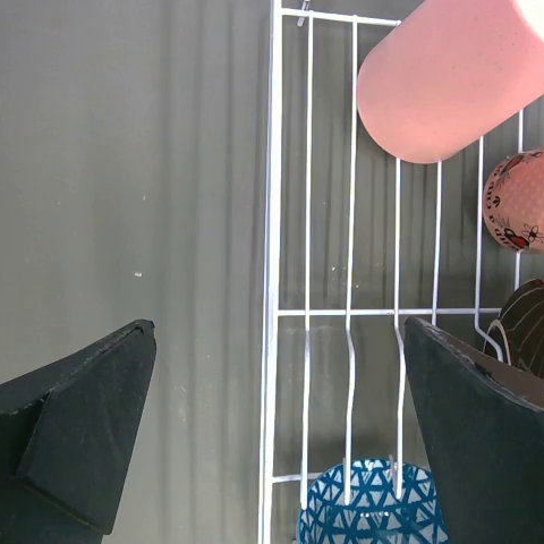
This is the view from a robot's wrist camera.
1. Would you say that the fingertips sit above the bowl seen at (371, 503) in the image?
Yes.
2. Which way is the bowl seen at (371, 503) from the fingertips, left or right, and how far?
Probably 63 millimeters right.
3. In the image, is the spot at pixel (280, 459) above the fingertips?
No.
